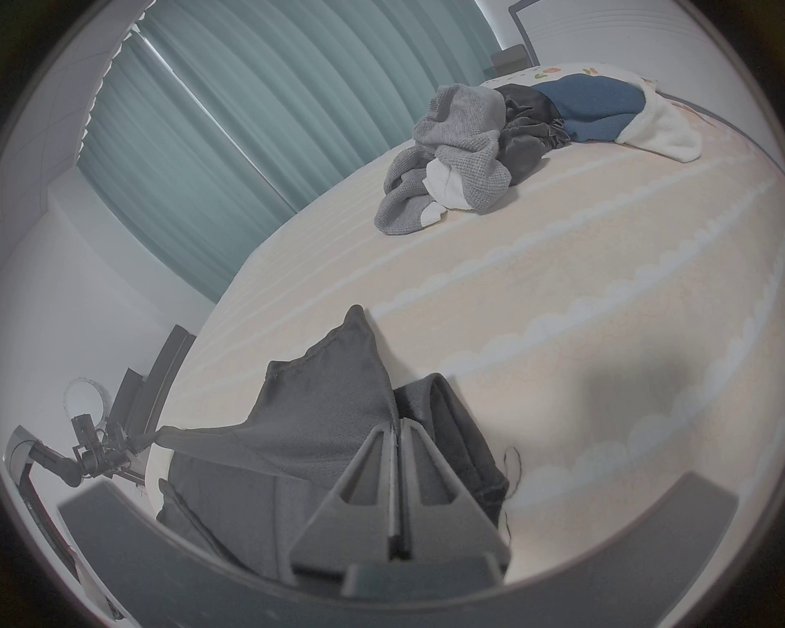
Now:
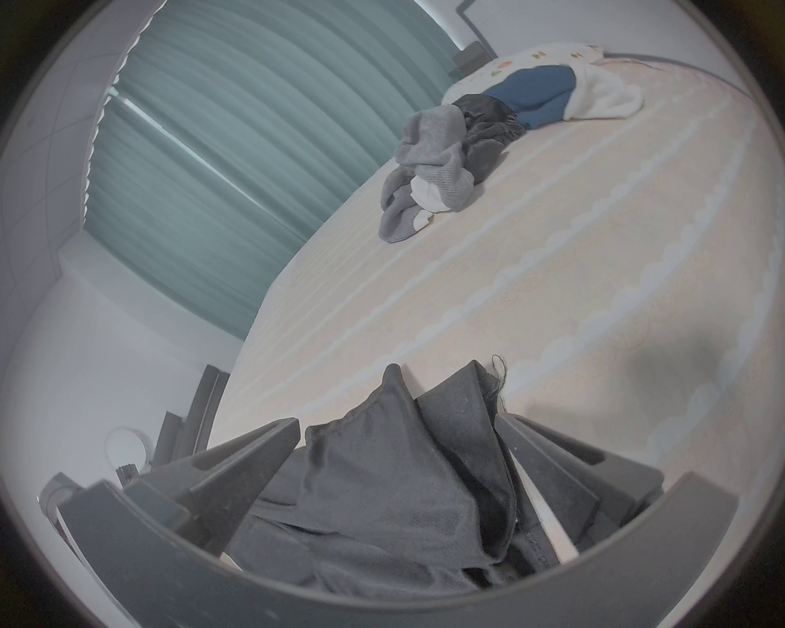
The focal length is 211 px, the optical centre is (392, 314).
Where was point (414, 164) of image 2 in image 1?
[437, 144]
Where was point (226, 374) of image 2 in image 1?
[193, 336]
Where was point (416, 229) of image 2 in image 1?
[422, 225]
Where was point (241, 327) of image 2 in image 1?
[217, 290]
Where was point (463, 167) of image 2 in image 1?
[498, 160]
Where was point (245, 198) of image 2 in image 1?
[243, 157]
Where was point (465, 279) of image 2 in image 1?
[484, 313]
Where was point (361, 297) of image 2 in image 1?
[337, 297]
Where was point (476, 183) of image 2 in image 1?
[511, 184]
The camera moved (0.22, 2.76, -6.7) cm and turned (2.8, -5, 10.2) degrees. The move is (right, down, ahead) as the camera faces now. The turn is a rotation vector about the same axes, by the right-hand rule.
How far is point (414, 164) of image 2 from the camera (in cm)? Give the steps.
Match in image 1: (437, 144)
Lens distortion: too large to triangulate
Depth by eye ~ 29.2 cm
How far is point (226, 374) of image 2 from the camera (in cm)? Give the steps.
Match in image 1: (193, 336)
Lens distortion: too large to triangulate
Depth by eye ~ 188.2 cm
